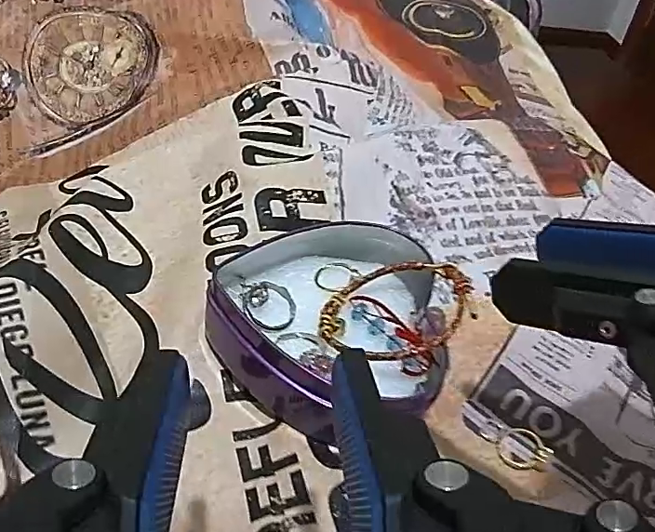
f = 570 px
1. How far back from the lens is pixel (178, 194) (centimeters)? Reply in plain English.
The camera sees pixel (178, 194) at a depth of 31.5 cm.
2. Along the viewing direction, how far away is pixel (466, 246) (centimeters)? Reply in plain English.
From the viewpoint of this photo, pixel (466, 246) is 31.4 cm away.
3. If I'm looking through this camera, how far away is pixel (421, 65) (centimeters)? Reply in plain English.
Pixel (421, 65) appears at a camera distance of 60.4 cm.
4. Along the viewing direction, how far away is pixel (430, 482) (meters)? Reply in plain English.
The estimated depth of pixel (430, 482) from the camera is 0.081 m.
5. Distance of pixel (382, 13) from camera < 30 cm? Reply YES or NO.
NO
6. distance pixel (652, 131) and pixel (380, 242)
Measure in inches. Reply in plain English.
Pixel (380, 242) lies at a distance from pixel (652, 131) of about 74.0 in.
